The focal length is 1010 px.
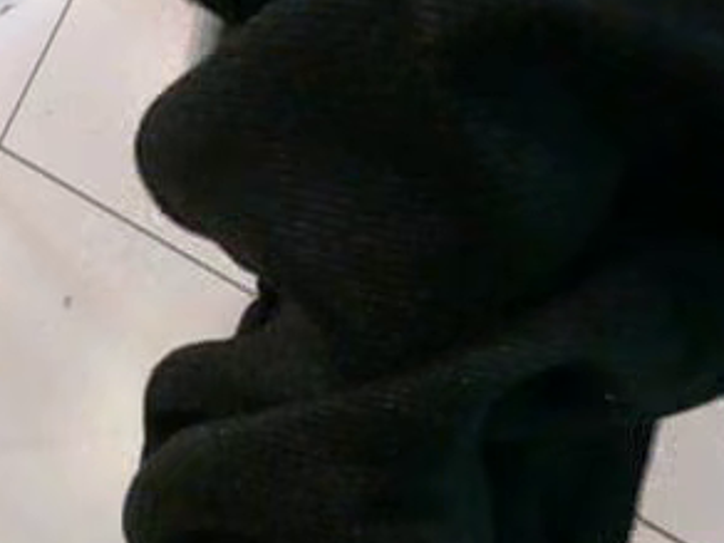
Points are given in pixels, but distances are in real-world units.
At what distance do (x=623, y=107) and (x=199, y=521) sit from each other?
4.4 centimetres

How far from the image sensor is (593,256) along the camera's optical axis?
74 millimetres

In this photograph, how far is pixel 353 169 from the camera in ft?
0.228

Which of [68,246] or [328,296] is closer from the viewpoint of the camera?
[328,296]

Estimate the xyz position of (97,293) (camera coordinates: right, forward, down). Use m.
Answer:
(-0.249, 0.923, 0.021)

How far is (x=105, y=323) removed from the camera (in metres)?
0.918

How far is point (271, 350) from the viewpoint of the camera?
0.257ft

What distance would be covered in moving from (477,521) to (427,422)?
0.010m

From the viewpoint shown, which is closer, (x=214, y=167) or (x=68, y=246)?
(x=214, y=167)

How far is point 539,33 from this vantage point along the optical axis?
0.065 metres

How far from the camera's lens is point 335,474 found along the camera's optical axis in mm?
71

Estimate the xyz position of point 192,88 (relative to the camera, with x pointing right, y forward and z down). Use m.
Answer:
(-0.013, 0.076, -0.014)

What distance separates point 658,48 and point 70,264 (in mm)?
914

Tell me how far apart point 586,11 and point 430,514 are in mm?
35

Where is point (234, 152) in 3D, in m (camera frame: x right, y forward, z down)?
(-0.010, 0.073, -0.009)

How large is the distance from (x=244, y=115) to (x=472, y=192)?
0.057 ft

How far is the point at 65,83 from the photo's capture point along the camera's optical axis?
3.094ft

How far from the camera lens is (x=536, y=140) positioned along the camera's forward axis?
67 millimetres

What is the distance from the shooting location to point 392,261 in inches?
2.77
